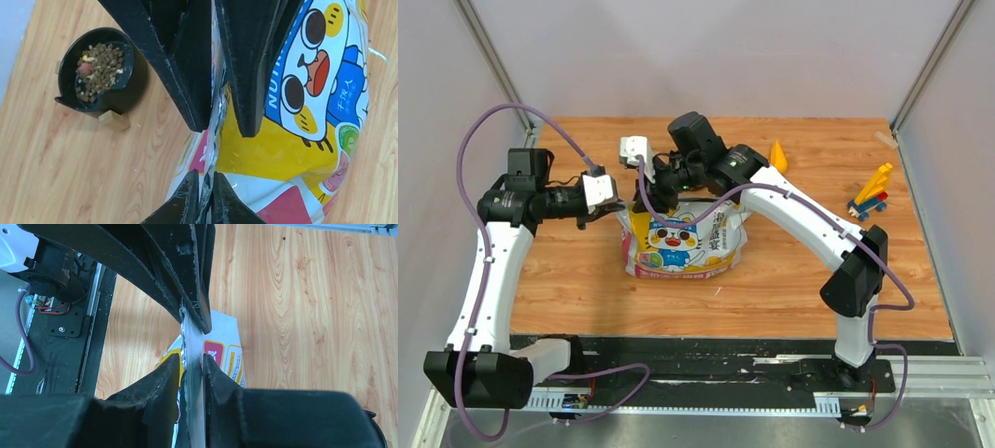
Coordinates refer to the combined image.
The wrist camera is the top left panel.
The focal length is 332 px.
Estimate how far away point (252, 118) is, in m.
0.121
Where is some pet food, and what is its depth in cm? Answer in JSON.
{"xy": [100, 68], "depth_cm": 47.9}
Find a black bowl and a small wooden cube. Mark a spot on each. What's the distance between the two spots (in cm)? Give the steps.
Black bowl: pixel (137, 82), depth ≈ 45.7 cm
Small wooden cube: pixel (114, 120), depth ≈ 44.9 cm
Gap across the image ≈ 6.1 cm
Depth gap = 45.7 - 44.9 = 0.8 cm
Total distance = √(gap across the image² + depth gap²) = √(6.1² + 0.8²) = 6.2 cm
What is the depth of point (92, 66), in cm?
48.3
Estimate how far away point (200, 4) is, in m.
0.121
